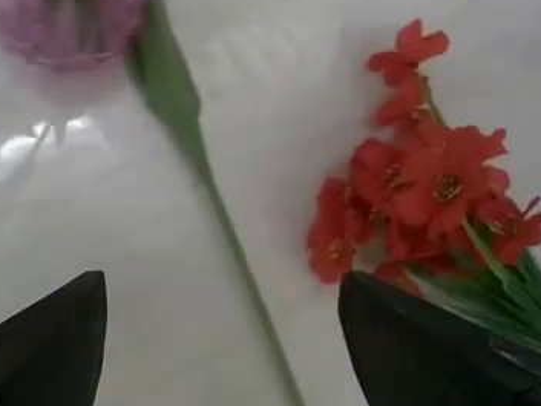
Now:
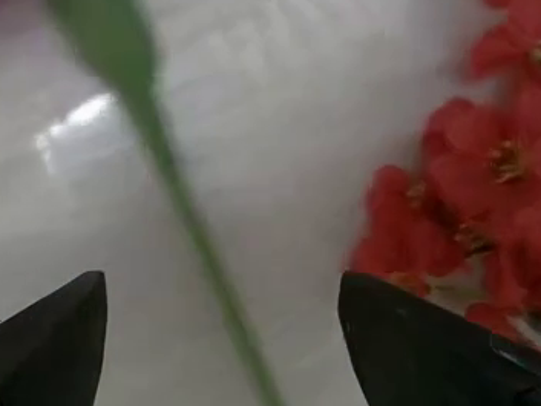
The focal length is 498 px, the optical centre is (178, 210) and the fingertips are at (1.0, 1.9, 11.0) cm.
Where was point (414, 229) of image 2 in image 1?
[345, 215]
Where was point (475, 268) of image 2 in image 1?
[379, 237]
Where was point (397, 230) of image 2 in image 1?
[337, 216]
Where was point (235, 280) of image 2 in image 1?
[242, 247]
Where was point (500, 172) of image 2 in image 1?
[392, 181]
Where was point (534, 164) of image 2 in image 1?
[410, 177]
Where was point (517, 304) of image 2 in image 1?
[403, 259]
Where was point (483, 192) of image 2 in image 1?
[383, 193]
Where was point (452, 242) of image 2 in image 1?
[366, 223]
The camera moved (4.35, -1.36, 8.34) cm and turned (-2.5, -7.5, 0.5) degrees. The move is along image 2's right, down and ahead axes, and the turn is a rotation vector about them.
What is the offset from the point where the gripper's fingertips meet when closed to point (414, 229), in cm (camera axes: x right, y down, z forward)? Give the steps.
In image 1: (345, 215)
Lens distortion: small
Without the rotation = (345, 215) rotated by (2.5, 7.5, -0.5) degrees = (421, 191)
Shift in y = 191 - 229 = -38 px
Pixels from centre = 191 - 210 = -19 px
Depth = (focal length * move down - pixels from centre * move ahead) / shift = (498 * (-1.36) - (-19) * 8.34) / (-38) = (-677.28 - (-158.46)) / (-38) = -518.82 / (-38) = 13.7 cm
Right of the camera = (x - centre x) * depth / focal length = (414 - 178) * 13.7 / 498 = 6.5 cm
Down from the camera = (y - centre y) * depth / focal length = (229 - 210) * 13.7 / 498 = 0.5 cm
Offset = (right, down, depth) - fingertips = (6.5, 0.5, 13.7) - (1.0, 1.9, 11.0) = (5.5, -1.4, 2.7) cm
Would the fingertips close on that exact spot? no
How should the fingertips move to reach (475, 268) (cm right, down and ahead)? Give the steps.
In image 1: (379, 237)
Lens distortion: small
Without the rotation = (379, 237) rotated by (2.5, 7.5, -0.5) degrees = (459, 214)
Shift in y = 214 - 268 = -54 px
Pixels from centre = 214 - 210 = 4 px
Depth = (focal length * move down - pixels from centre * move ahead) / shift = (498 * (-1.36) - 4 * 8.34) / (-54) = (-677.28 - 33.36) / (-54) = -710.64 / (-54) = 13.2 cm
Right of the camera = (x - centre x) * depth / focal length = (475 - 178) * 13.2 / 498 = 7.9 cm
Down from the camera = (y - centre y) * depth / focal length = (268 - 210) * 13.2 / 498 = 1.5 cm
Offset = (right, down, depth) - fingertips = (7.9, 1.5, 13.2) - (1.0, 1.9, 11.0) = (6.9, -0.4, 2.2) cm
Would the fingertips close on that exact spot? no
